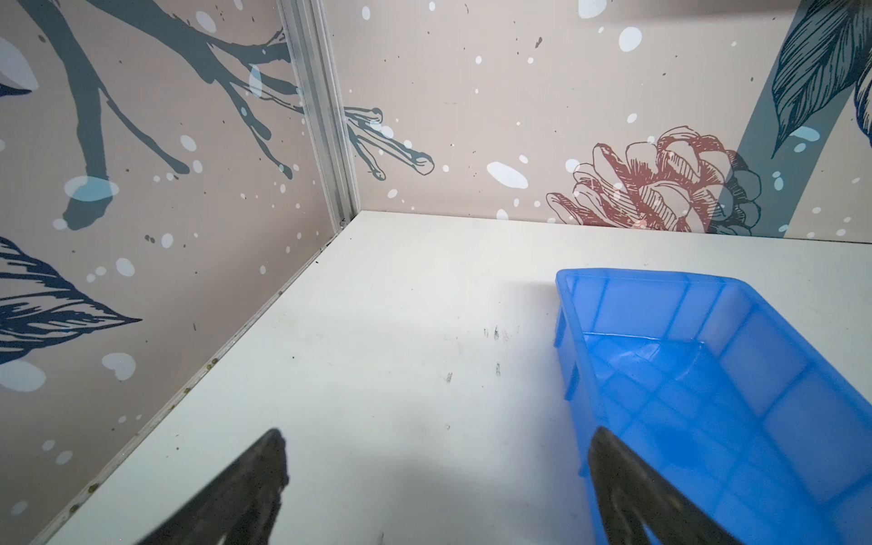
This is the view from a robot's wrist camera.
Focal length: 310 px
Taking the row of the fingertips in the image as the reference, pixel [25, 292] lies above it.
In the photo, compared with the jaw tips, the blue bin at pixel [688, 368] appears higher.
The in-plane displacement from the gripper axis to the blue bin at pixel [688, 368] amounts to 8 inches right and 3 inches down.
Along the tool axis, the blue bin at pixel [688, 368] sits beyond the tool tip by 4 inches.
